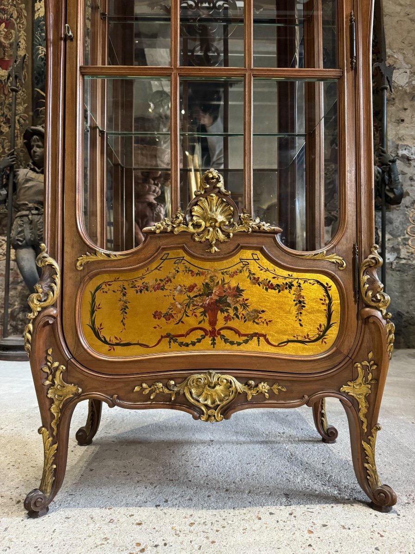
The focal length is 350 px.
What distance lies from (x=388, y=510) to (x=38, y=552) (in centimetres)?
84

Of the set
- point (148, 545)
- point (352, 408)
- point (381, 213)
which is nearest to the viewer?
point (148, 545)

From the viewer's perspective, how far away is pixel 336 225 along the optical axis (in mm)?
969

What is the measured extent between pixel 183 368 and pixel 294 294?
0.36 metres

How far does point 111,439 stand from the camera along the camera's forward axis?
1.34m

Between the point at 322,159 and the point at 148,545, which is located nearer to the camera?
the point at 148,545

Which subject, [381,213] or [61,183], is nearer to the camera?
[61,183]

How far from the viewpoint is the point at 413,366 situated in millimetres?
2514

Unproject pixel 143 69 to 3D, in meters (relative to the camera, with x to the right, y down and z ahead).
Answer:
(-0.18, -0.58, 0.98)

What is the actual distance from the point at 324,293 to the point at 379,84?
2.96m

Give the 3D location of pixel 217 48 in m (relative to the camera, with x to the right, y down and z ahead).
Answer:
(0.03, -0.65, 1.01)

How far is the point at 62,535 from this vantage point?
806 millimetres

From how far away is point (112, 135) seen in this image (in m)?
1.06

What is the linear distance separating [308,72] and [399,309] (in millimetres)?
2687

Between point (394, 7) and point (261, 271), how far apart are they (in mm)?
3615

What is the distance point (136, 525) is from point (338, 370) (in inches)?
24.8

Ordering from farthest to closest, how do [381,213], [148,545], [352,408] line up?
[381,213] → [352,408] → [148,545]

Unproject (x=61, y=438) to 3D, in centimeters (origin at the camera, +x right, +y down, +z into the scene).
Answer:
(-39, 42, 92)

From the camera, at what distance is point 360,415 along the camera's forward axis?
0.93 m

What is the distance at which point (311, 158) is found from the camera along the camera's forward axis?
40.4 inches

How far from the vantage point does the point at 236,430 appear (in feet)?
4.66

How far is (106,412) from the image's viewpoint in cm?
161
